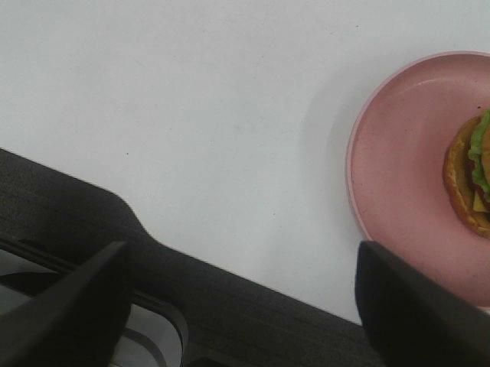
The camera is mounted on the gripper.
Input: how far till the fingertips are even with the burger seen at x=473, y=177
(A) 14.3 centimeters
(B) 6.9 centimeters
Output: A
Input: If I'm looking through this camera, how far away is the pink plate seen at x=398, y=168?
(A) 31.9 centimeters
(B) 62.9 centimeters
Output: A
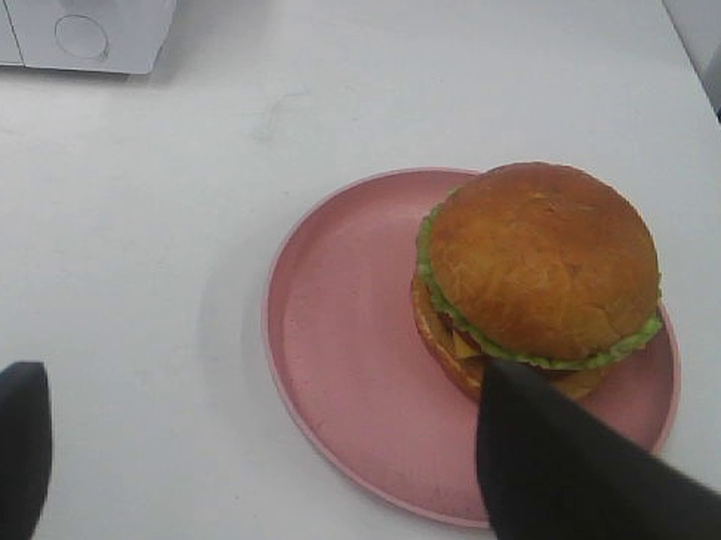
Input: how far till the fingertips are even with the pink plate seen at x=339, y=323
(A) 37.5 centimeters
(B) 25.4 centimeters
Output: B
Input: If I'm looking through this camera, how far away is the burger seen at x=539, y=262?
(A) 75.2 centimeters
(B) 48.6 centimeters
(C) 31.4 centimeters
(D) 20.3 centimeters
Output: C
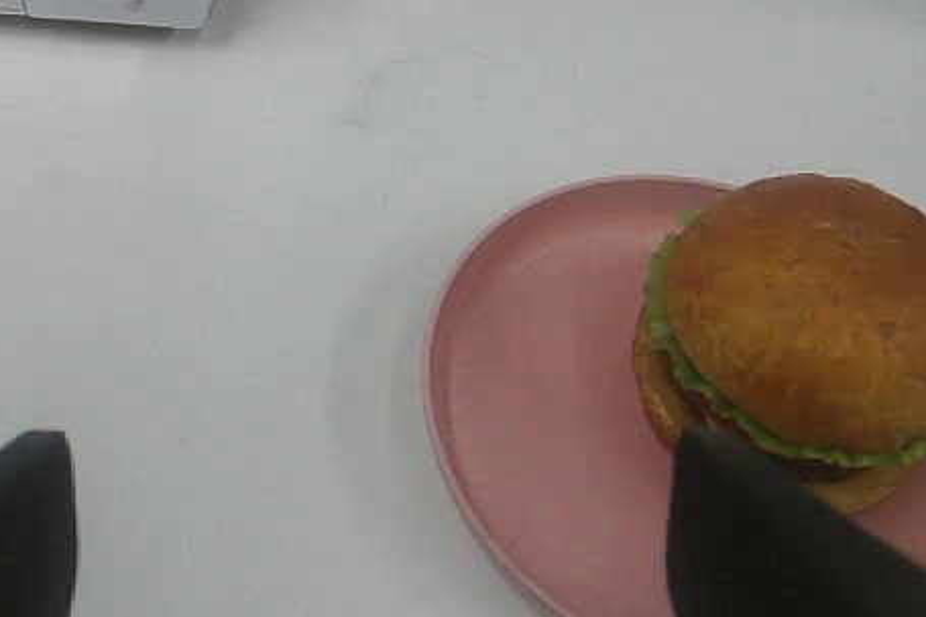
Input: how far till the fingertips are even with the burger seen at x=813, y=324
(A) 17.3 centimeters
(B) 28.8 centimeters
Output: A
Input: If I'm looking through this camera, how far away is the pink plate seen at x=538, y=400?
(A) 12.8 centimeters
(B) 26.9 centimeters
(C) 18.6 centimeters
(D) 39.0 centimeters
Output: D
